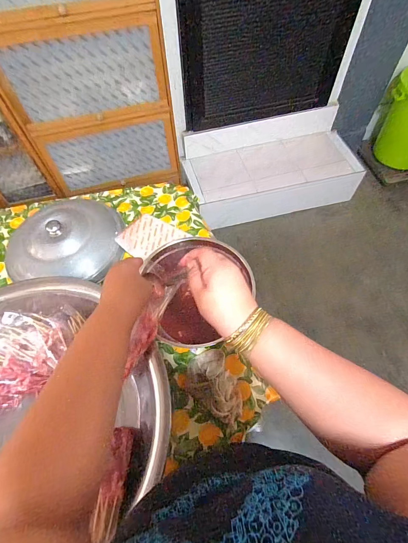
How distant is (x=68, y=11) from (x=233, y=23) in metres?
0.804

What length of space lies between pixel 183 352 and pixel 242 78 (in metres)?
1.466

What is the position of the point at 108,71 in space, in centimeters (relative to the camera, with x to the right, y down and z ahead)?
(-33.2, -69.6, 100.3)

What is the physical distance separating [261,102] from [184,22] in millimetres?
565

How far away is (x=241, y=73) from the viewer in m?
1.490

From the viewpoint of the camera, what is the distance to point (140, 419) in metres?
0.648

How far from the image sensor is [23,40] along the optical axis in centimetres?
87.3

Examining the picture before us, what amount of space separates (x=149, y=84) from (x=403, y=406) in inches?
47.52

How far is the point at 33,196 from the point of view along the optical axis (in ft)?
4.354

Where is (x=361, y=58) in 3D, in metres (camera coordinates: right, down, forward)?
(0.884, -1.196, 1.621)

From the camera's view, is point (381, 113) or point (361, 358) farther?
point (381, 113)

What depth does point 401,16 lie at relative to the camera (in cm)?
141.7

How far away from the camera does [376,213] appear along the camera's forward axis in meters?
1.613

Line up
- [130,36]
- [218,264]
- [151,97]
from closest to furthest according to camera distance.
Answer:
[218,264] < [130,36] < [151,97]

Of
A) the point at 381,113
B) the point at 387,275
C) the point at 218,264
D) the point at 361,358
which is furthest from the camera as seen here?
the point at 381,113

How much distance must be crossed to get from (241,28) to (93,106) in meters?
0.839

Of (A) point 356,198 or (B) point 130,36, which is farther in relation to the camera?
(A) point 356,198

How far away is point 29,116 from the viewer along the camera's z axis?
105.0 centimetres

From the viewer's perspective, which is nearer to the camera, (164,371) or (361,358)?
(164,371)

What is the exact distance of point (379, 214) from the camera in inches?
63.19

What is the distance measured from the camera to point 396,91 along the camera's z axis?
154.8 cm

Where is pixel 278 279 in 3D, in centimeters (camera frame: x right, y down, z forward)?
(42.8, 4.7, 165.3)

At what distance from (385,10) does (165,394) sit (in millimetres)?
2030
